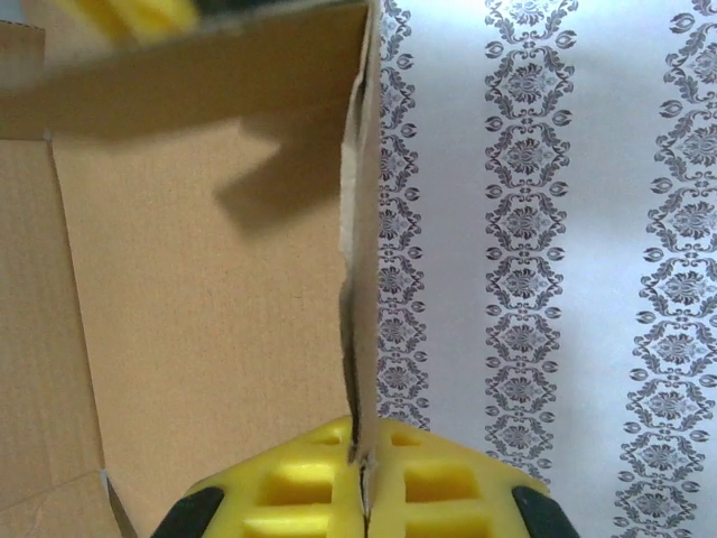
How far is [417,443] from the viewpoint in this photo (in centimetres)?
7.8

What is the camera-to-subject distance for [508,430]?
1.577ft

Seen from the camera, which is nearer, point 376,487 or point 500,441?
point 376,487

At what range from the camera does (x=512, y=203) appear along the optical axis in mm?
404

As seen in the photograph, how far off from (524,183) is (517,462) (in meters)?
0.308

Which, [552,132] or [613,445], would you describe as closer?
[552,132]

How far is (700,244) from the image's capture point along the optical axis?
0.366 metres

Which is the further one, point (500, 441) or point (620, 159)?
point (500, 441)

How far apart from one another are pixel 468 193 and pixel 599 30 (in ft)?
0.527

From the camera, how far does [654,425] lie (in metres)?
0.425

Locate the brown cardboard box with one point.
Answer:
[202,314]

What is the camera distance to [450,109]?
0.396m

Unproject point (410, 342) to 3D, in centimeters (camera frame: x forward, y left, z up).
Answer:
(48.4, -5.7, -7.5)

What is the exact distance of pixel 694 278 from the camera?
375mm

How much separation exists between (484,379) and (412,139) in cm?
25.9

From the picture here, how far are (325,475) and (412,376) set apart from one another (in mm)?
439

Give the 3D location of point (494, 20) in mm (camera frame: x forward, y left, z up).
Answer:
(363, -113, 210)

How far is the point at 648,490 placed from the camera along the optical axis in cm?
44.8
